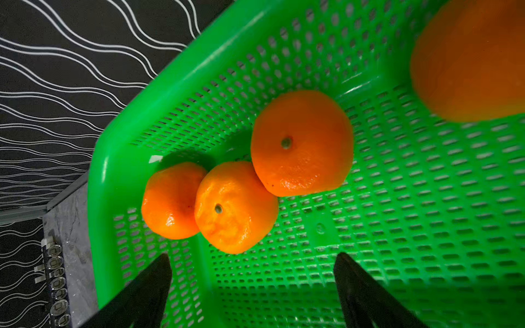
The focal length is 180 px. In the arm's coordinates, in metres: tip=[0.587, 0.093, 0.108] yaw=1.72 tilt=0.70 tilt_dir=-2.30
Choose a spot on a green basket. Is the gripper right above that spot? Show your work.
Green basket: at (423, 213)
Spot straight below the gripper: (299, 225)
Gap right in the image ≈ 0.088 m
Gap up in the image ≈ 0.019 m
Image right, in the arm's axes = (cos(yaw), sin(yaw)) = (cos(1.72), sin(1.72)) = (-0.149, 0.989)
Image up, in the arm's axes = (-sin(yaw), cos(yaw)) = (-0.989, -0.149)
Move = gap right × image right + gap up × image up = 0.088 × (-0.149, 0.989) + 0.019 × (-0.989, -0.149) = (-0.032, 0.084) m
New position = tip + move = (0.587, 0.093) + (-0.032, 0.084) = (0.555, 0.177) m
Length of the move = √((-0.032)² + 0.084²) = 0.090 m
Lined up (within 0.02 m)? 0.090 ≥ 0.02, so no
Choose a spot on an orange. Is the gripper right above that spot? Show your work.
Orange: at (301, 137)
Spot straight below the gripper: (299, 225)
Gap right in the image ≈ 0.017 m
Gap up in the image ≈ 0.065 m
Image right, in the arm's axes = (cos(yaw), sin(yaw)) = (cos(1.72), sin(1.72)) = (-0.149, 0.989)
Image up, in the arm's axes = (-sin(yaw), cos(yaw)) = (-0.989, -0.149)
Move = gap right × image right + gap up × image up = 0.017 × (-0.149, 0.989) + 0.065 × (-0.989, -0.149) = (-0.067, 0.007) m
New position = tip + move = (0.587, 0.093) + (-0.067, 0.007) = (0.520, 0.100) m
Length of the move = √((-0.067)² + 0.007²) = 0.067 m
Lined up (within 0.02 m)? 0.067 ≥ 0.02, so no
